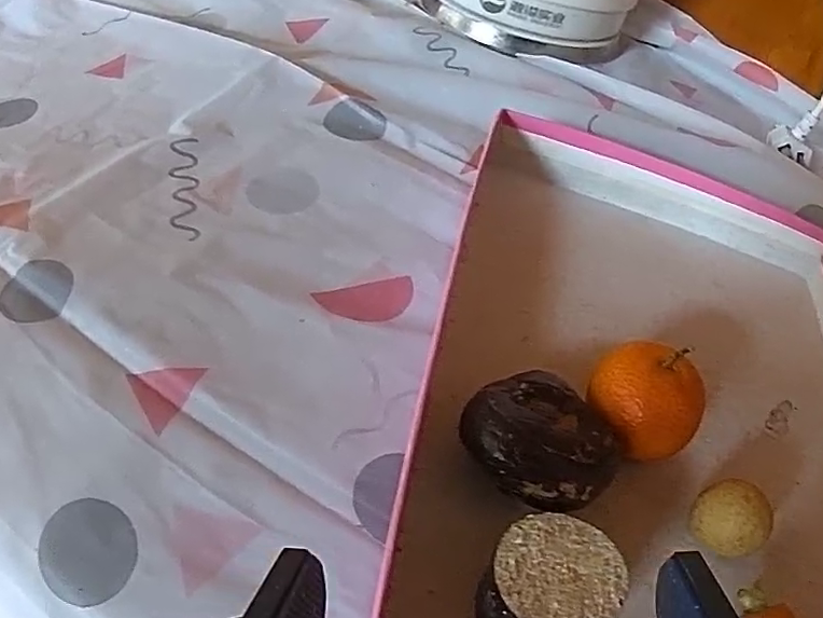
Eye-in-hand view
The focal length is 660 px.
Suppose I mirror this picture across its horizontal axis. Would the orange seen at (645, 386) then appear on the right or left?
(1) left (2) right
-> (2)
Sliding the orange seen at (645, 386) straight sideways out of the frame, which way is the shorter trip, left or right?
(1) left (2) right
-> (2)
